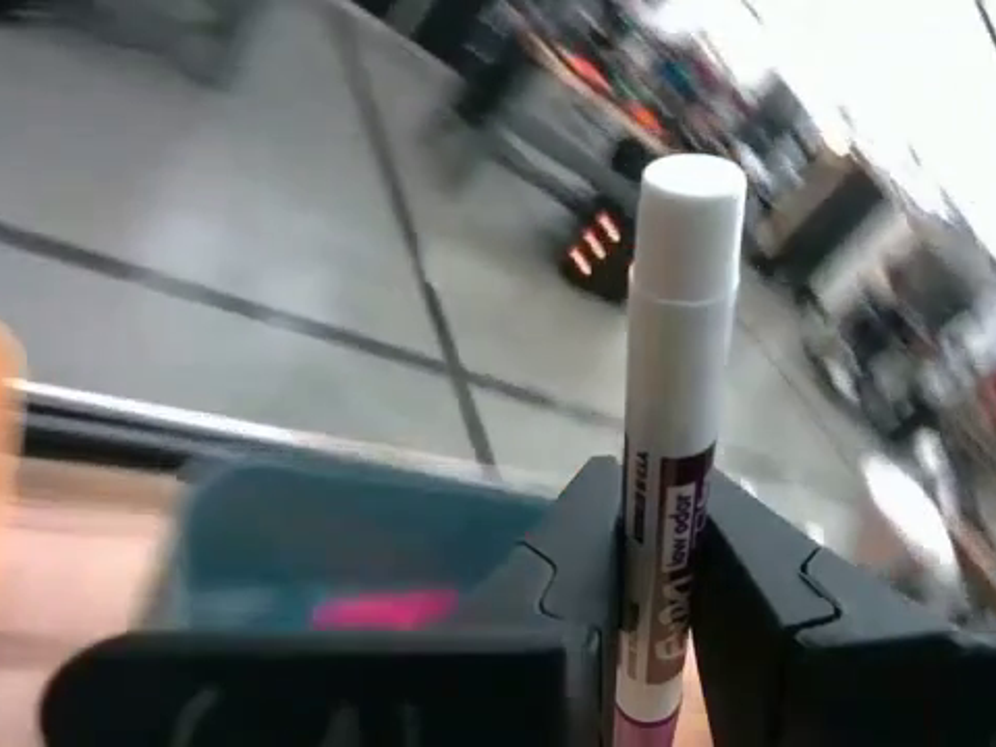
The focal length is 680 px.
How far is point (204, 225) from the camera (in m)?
2.040
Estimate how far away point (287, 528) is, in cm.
29.8
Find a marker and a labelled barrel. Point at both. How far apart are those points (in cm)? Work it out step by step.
Marker: at (677, 312), depth ≈ 6.8 cm
Labelled barrel: at (662, 517), depth ≈ 8.0 cm
Offset across the image ≈ 2.3 cm
Depth offset = 8.0 - 6.8 = 1.2 cm
Straight-line distance = sqrt(offset across the image^2 + depth offset^2) = sqrt(2.3^2 + 1.2^2) = 2.6 cm
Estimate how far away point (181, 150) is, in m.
2.231
